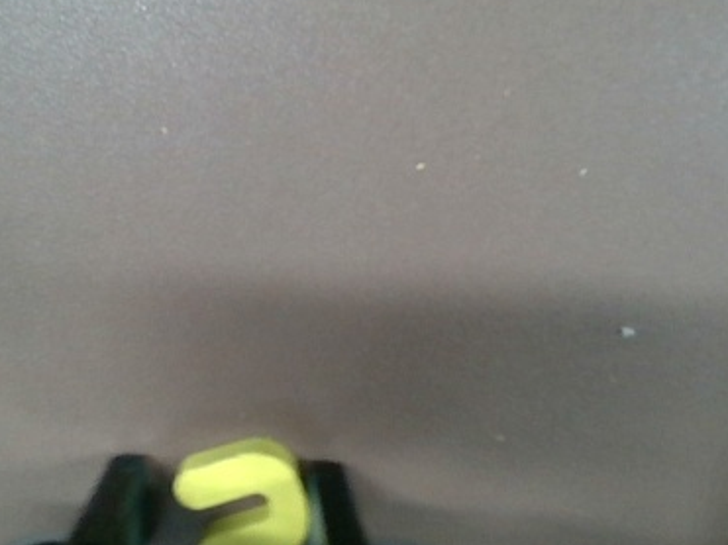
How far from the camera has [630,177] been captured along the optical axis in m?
0.15

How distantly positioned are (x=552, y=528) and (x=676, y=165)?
7.8 centimetres

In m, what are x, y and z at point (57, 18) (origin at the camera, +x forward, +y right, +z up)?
(0.141, -0.060, 0.050)

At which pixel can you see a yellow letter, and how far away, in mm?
(281, 506), 150 mm

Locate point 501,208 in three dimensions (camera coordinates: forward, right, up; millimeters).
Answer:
(154, 27, 13)

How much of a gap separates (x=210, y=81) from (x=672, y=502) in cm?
12.7

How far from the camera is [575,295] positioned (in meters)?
0.16

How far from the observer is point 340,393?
157 mm

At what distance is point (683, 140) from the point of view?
0.15m

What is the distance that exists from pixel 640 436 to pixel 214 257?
94mm

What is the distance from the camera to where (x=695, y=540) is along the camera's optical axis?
166 millimetres

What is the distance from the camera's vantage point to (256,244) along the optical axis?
151 mm

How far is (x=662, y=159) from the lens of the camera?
0.15 meters

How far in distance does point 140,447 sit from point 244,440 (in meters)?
0.02

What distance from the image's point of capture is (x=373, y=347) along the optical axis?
0.16 m
